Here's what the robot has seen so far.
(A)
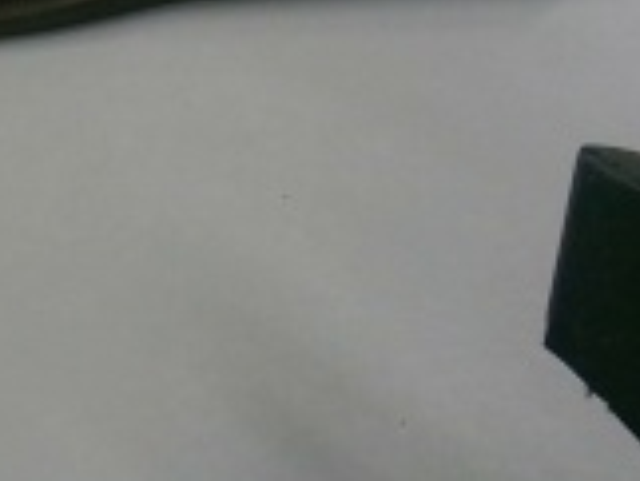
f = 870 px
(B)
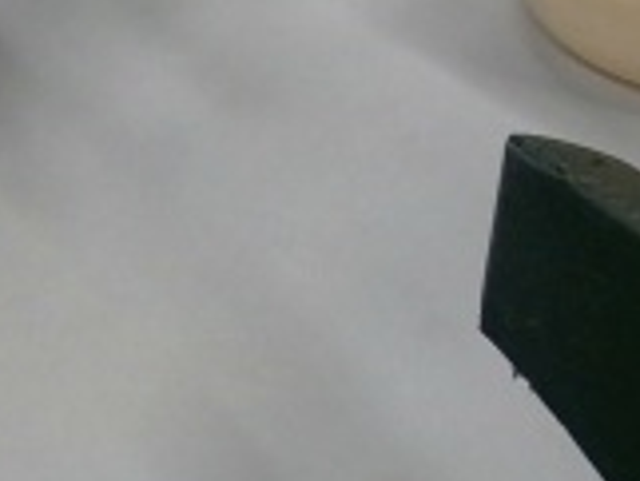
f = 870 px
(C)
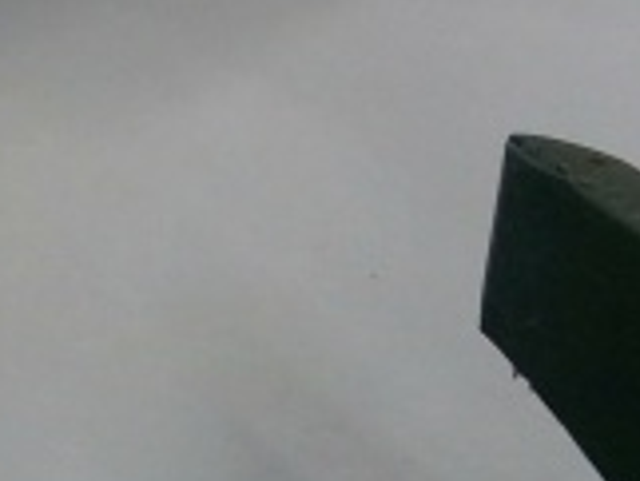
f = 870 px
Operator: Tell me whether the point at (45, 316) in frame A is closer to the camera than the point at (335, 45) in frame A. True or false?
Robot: true
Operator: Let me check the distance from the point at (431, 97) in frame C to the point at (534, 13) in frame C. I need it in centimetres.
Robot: 4.2
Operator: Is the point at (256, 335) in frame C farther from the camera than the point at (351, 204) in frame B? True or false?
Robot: false
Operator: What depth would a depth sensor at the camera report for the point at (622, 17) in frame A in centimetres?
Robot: 22.0
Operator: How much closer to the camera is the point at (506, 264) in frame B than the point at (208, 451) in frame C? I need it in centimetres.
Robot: 5.7
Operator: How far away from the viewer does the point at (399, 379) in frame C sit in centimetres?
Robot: 17.5
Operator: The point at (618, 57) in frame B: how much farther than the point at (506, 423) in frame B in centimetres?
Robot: 5.3
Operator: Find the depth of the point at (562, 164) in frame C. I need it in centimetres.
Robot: 10.2
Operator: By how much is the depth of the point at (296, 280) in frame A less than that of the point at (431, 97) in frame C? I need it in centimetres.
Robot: 4.2
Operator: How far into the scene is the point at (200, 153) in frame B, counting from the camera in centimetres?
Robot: 23.4
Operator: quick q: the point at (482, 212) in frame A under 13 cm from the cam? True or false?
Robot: false
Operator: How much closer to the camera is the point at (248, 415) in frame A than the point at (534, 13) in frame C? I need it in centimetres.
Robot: 7.8
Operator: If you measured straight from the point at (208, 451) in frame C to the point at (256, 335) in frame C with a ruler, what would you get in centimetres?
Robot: 2.7
